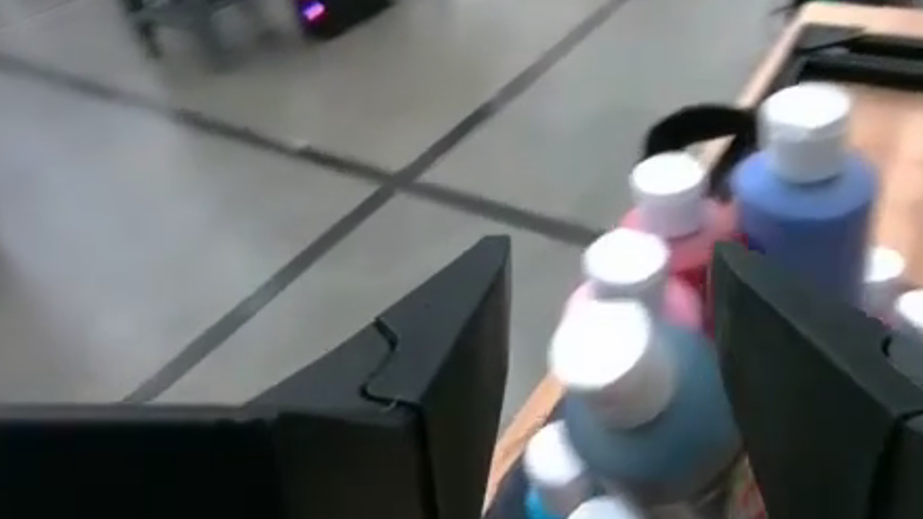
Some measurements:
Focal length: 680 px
### How far to go forward till I'm level with the bottles at (x=797, y=190)? Answer in centimetres.
About 12.1 cm.

### Tell me the sideways offset of the bottles at (x=797, y=190) relative to the end effector. Answer in centimetres.
Right 7.5 cm.

